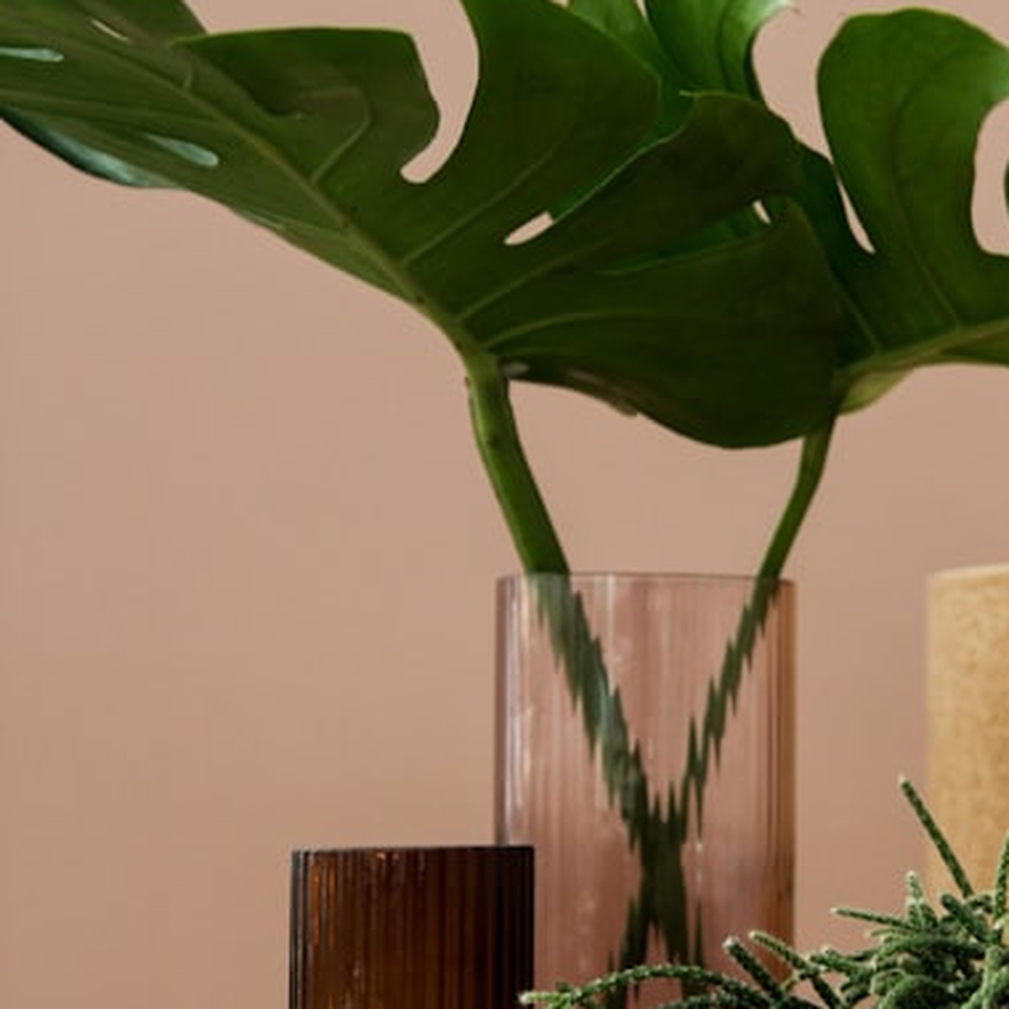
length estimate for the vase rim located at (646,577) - 0.11 m.
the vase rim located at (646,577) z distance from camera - 1.41 m.
